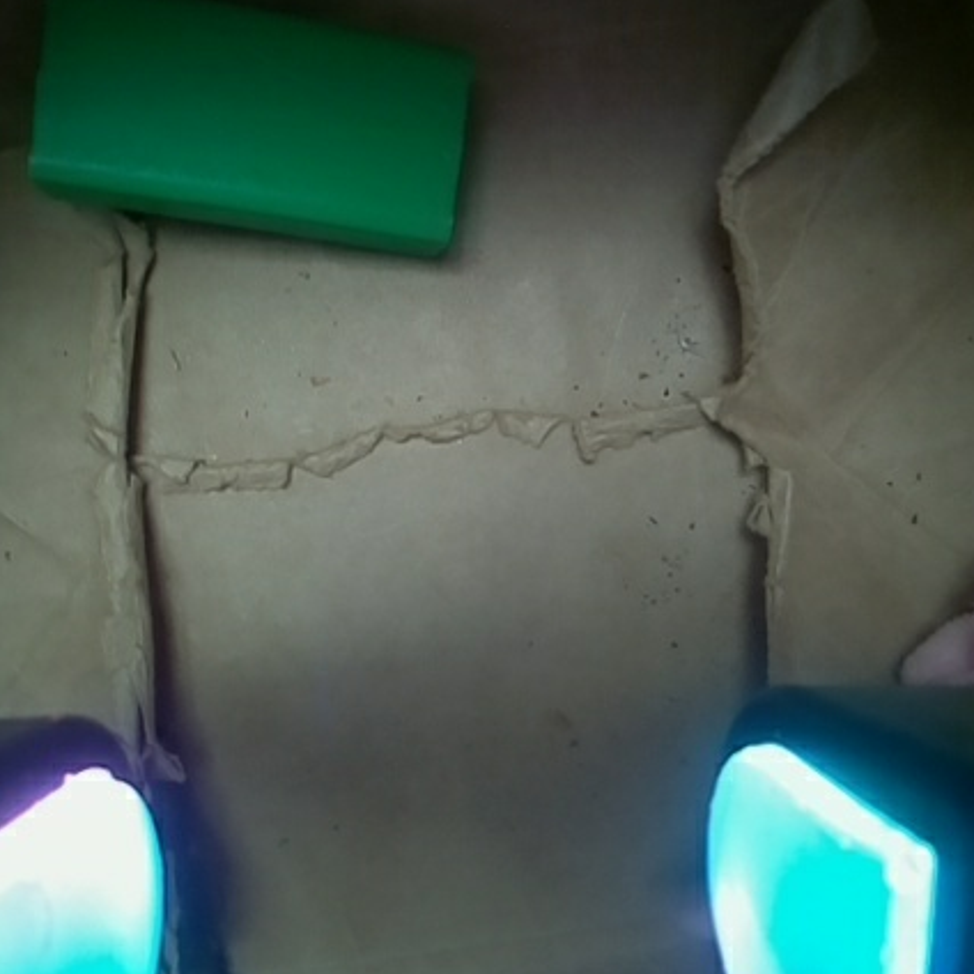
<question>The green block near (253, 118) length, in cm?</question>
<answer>6.7 cm</answer>
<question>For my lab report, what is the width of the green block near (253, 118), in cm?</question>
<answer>3.4 cm</answer>
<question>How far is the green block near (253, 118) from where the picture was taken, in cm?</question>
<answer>11.6 cm</answer>
